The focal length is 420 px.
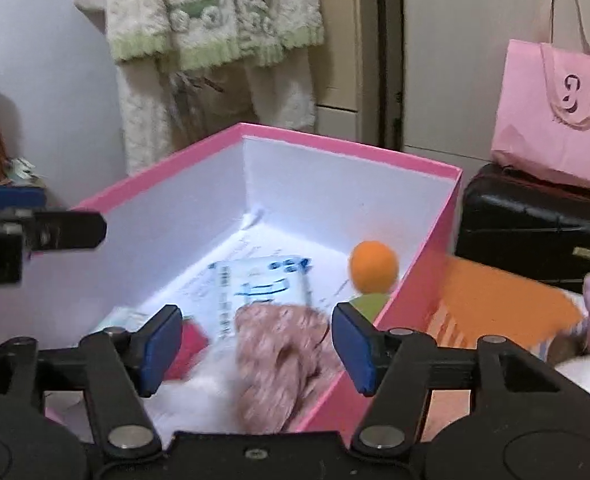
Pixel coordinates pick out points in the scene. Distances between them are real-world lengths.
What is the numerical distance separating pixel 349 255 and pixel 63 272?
0.798ft

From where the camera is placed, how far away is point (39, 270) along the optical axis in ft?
0.780

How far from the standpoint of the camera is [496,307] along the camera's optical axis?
1.088 ft

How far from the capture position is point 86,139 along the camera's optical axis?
135.7cm

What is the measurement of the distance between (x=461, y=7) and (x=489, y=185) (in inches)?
15.76

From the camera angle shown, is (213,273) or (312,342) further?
(213,273)

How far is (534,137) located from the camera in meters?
0.740

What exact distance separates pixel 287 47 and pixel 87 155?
838mm

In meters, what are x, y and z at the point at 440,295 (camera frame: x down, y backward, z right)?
(0.047, -0.348, 0.125)

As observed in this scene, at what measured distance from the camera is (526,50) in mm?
729

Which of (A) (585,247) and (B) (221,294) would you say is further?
(A) (585,247)

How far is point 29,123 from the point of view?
1.159m

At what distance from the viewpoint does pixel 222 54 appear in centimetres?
87.3

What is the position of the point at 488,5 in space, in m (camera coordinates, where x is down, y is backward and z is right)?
(-0.502, -0.762, 0.439)

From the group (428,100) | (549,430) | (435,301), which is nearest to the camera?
(549,430)

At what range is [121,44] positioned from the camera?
743 millimetres

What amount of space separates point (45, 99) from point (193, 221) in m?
1.180
